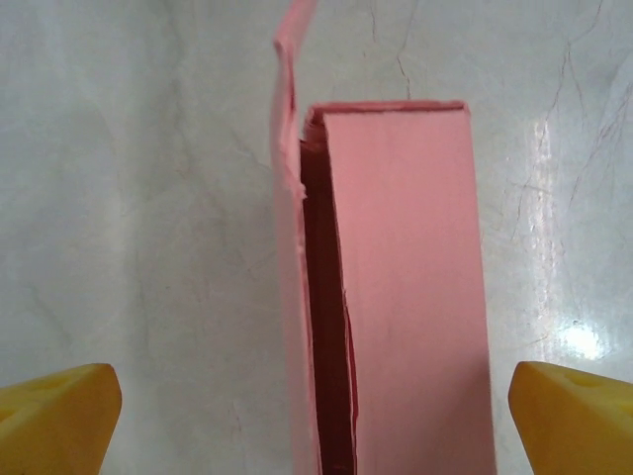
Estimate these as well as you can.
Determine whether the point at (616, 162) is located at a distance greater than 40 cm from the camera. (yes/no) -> No.
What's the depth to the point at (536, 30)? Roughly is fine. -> Approximately 20 cm.
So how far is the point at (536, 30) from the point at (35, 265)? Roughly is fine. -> Approximately 30 cm.
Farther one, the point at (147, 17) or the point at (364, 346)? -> The point at (147, 17).
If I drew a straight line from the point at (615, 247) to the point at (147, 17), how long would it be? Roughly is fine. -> Approximately 28 cm.
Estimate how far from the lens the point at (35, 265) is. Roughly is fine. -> Approximately 21 cm.
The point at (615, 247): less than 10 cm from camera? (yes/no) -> No.
